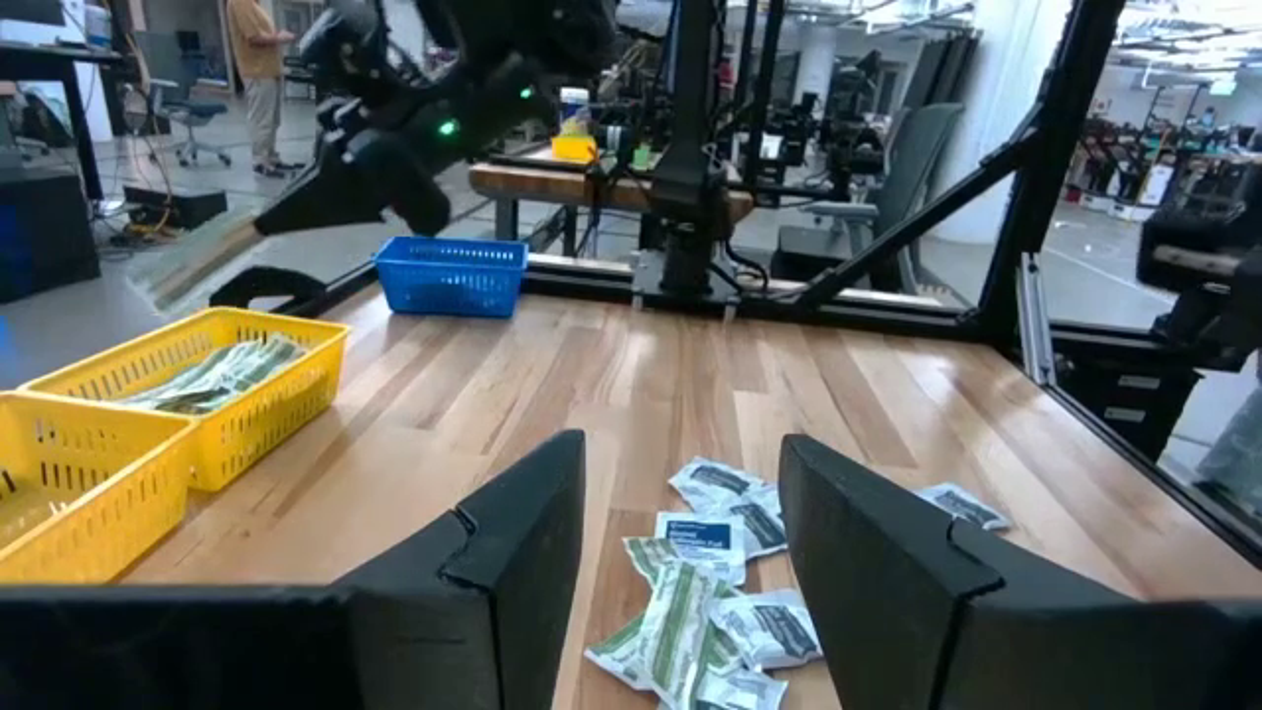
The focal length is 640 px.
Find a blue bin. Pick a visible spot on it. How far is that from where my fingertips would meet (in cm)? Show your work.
Where the fingertips would meet: at (694, 474), depth ~ 11.0 cm
Blue bin: at (454, 277), depth ~ 65.9 cm
Ahead = object depth - fingertip depth = 65.9 - 11.0 = 54.9 cm
Right of the fingertips ~ -19.6 cm
Down from the fingertips ~ -10.7 cm
Distance = sqrt(ahead**2 + right**2 + down**2) = sqrt(54.9**2 + (-19.6)**2 + (-10.7)**2) = 59.3 cm
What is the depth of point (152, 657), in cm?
3.5
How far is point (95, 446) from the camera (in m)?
0.341
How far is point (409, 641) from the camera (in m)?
0.039
